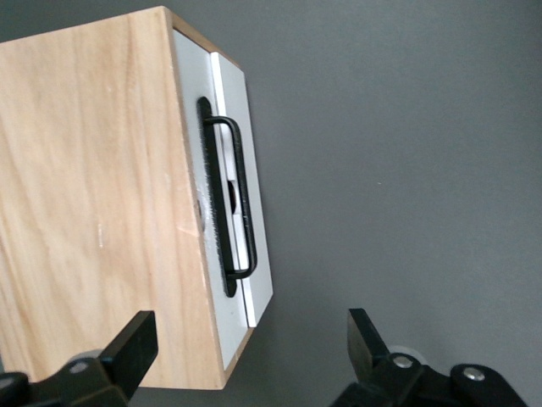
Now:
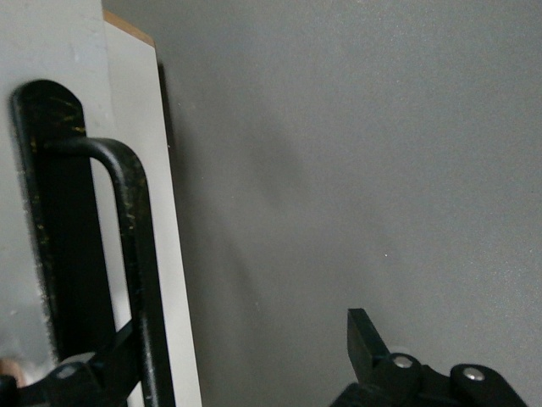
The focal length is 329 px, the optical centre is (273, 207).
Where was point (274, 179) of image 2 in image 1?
[313, 144]
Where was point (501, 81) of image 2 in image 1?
[434, 84]
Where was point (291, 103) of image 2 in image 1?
[322, 100]
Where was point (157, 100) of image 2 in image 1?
[246, 102]
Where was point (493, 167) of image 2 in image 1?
[434, 129]
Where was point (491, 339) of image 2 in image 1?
[441, 227]
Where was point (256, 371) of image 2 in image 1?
[305, 264]
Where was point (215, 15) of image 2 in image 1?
[277, 53]
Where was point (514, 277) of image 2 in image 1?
[450, 190]
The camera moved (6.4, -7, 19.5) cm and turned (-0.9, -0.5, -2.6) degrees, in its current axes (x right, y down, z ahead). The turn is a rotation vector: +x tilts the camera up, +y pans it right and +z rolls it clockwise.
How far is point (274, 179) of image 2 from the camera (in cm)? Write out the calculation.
In image 1: (313, 144)
Lens distortion: small
Without the rotation = (313, 144) rotated by (0.9, 0.5, 2.6) degrees = (319, 141)
Shift in x = 319 - 274 = 45 px
Pixels from centre = 319 - 273 = 46 px
Depth = (focal length * move right - pixels from centre * move ahead) / shift = (329 * 6.4 - 46 * 19.5) / 45 = (2105.6 - 897) / 45 = 1208.6 / 45 = 26.9 cm
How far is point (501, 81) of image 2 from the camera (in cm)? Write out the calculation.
In image 1: (434, 84)
Lens distortion: small
Without the rotation = (434, 84) rotated by (0.9, 0.5, 2.6) degrees = (444, 85)
Shift in x = 444 - 501 = -57 px
Pixels from centre = 444 - 273 = 171 px
Depth = (focal length * move right - pixels from centre * move ahead) / shift = (329 * 6.4 - 171 * 19.5) / (-57) = (2105.6 - 3334.5) / (-57) = -1228.9 / (-57) = 21.6 cm
